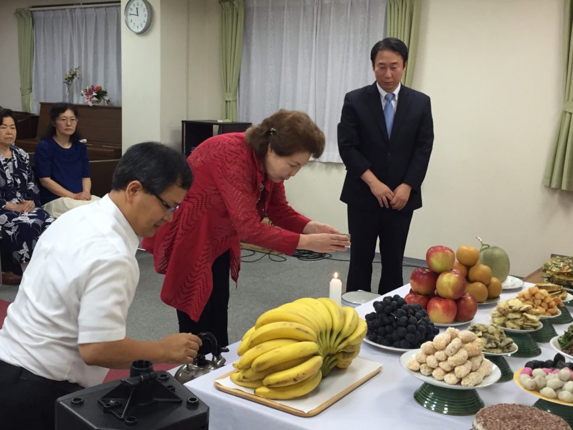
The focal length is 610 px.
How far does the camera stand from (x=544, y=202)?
488cm

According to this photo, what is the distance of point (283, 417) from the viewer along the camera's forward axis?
1226mm

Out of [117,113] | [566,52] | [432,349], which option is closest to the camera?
[432,349]

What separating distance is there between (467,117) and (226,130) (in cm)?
221

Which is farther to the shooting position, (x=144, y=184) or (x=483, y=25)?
(x=483, y=25)

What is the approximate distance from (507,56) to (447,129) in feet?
2.42

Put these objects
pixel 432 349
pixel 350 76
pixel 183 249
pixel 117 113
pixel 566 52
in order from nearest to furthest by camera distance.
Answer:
pixel 432 349, pixel 183 249, pixel 566 52, pixel 350 76, pixel 117 113

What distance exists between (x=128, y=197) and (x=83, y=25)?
269 inches

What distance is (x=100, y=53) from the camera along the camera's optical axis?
734 centimetres

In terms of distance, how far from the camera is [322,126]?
586 cm

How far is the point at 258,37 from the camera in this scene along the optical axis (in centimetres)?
614

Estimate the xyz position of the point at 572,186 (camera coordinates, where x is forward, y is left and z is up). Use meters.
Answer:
(4.67, -2.18, 0.22)

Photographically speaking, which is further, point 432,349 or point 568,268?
point 568,268

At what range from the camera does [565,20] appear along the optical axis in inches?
179

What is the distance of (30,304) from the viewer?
1.40m

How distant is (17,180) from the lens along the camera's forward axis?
448 centimetres

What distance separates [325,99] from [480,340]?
4.70 meters

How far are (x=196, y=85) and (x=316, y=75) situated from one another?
1.38 metres

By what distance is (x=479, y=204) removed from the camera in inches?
202

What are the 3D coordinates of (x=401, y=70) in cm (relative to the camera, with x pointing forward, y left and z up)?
(328, -62, 77)

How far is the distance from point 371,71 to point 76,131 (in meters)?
2.62

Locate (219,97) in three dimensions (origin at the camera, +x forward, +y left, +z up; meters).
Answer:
(6.59, 0.72, 1.27)
